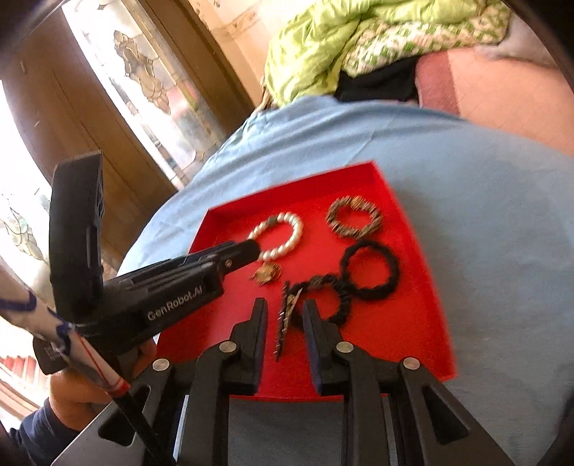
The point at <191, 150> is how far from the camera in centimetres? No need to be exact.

around 88 cm

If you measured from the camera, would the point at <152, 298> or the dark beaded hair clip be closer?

the point at <152, 298>

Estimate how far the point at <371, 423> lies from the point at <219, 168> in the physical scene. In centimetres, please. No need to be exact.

around 51 cm

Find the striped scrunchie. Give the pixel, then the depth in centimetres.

<353, 217>, 23 cm

